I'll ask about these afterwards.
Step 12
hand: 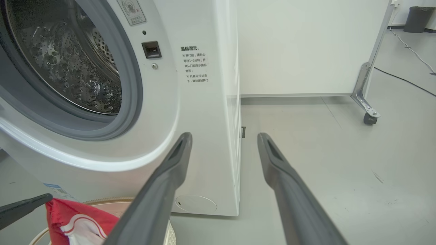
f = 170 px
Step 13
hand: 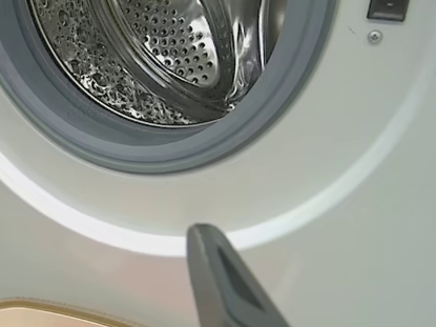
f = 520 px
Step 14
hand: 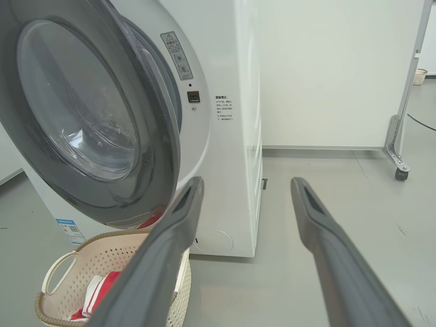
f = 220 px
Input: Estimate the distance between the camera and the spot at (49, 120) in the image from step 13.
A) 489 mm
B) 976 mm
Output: A
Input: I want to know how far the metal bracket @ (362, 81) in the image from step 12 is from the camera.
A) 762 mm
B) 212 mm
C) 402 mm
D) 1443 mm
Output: A
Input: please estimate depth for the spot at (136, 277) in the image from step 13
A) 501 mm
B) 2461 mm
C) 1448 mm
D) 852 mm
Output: A
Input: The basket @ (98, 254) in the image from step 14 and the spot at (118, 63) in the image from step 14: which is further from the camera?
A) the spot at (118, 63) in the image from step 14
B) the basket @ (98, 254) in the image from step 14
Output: B
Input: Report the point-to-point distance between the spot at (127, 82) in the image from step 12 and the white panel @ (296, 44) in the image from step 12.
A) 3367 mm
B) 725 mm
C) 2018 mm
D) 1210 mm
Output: B
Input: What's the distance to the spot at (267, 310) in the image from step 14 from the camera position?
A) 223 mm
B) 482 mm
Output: B
